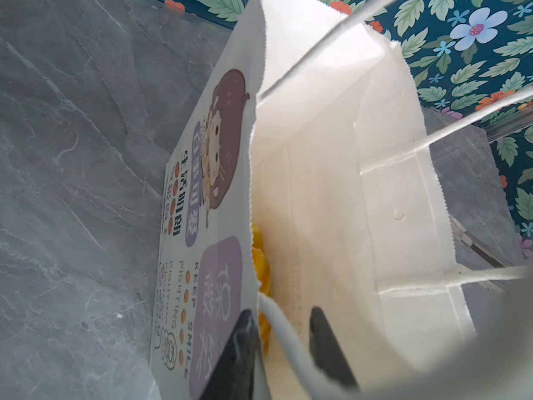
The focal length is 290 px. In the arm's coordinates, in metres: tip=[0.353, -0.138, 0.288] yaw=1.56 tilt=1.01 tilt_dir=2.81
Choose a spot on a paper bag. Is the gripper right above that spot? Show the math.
Paper bag: pixel (230, 155)
Going straight down, the gripper lands at: (281, 327)
Gap right in the image ≈ -0.014 m
Gap up in the image ≈ 0.070 m
Image right, in the arm's axes = (cos(yaw), sin(yaw)) = (cos(1.56), sin(1.56)) = (0.011, 1.000)
Image up, in the arm's axes = (-sin(yaw), cos(yaw)) = (-1.000, 0.011)
Move = gap right × image right + gap up × image up = -0.014 × (0.011, 1.000) + 0.070 × (-1.000, 0.011) = (-0.070, -0.013) m
Target = tip + move = (0.353, -0.138) + (-0.070, -0.013) = (0.283, -0.151) m
Distance to move = √((-0.070)² + (-0.013)²) = 0.071 m
Lined up (within 0.02 m)? 0.071 ≥ 0.02, so no
